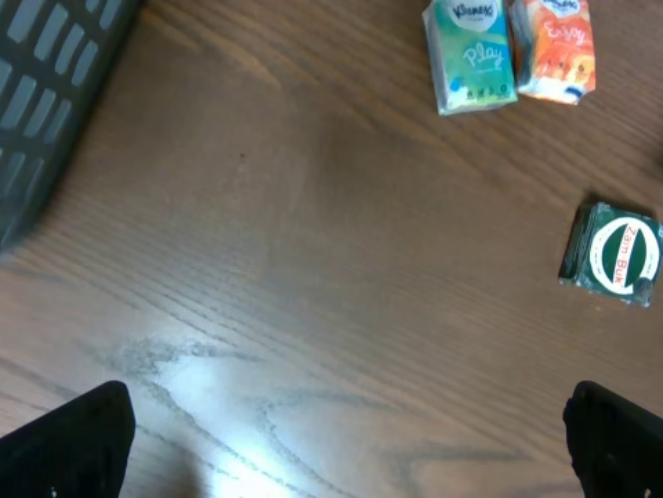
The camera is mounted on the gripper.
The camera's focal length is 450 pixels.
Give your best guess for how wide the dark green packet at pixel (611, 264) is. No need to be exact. Roughly 7 centimetres.
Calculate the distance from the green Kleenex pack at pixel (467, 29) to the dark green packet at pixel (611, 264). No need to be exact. It comes to 19 centimetres.
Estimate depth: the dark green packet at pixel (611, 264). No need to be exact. The dark green packet at pixel (611, 264) sits about 32 centimetres away.
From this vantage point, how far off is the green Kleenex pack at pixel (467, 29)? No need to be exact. 30 centimetres.
